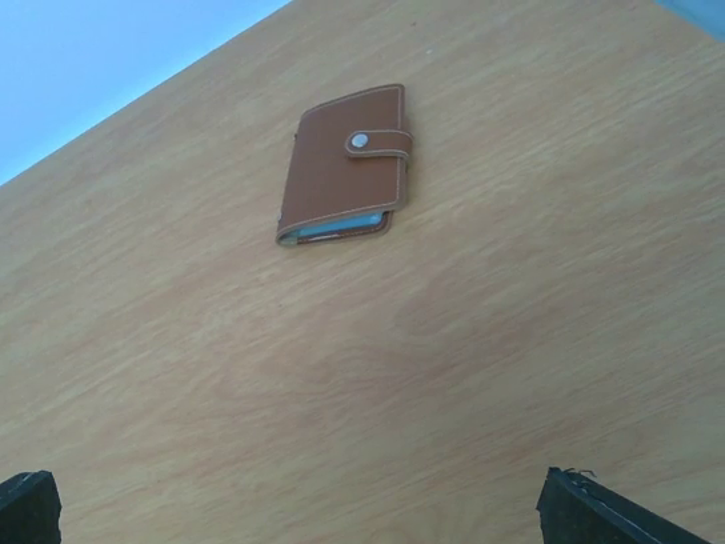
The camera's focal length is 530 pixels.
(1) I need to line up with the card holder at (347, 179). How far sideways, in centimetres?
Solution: right 2.8
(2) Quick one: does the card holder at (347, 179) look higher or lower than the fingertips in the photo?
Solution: higher
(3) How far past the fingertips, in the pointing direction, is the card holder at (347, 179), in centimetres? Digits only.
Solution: 24.2
